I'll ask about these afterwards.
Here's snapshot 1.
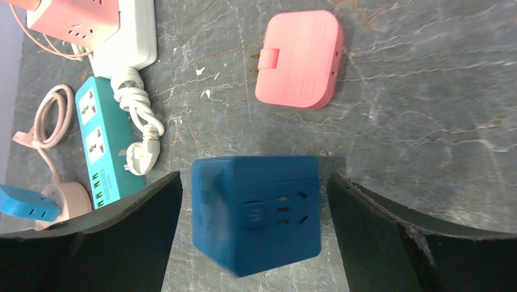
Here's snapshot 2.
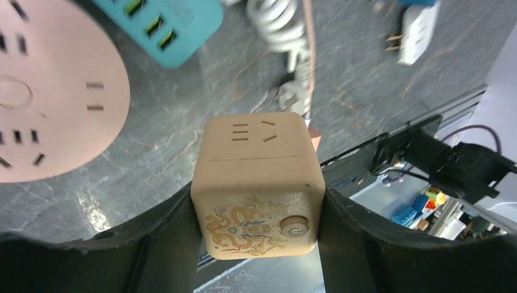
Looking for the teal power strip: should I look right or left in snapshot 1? left
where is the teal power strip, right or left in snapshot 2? left
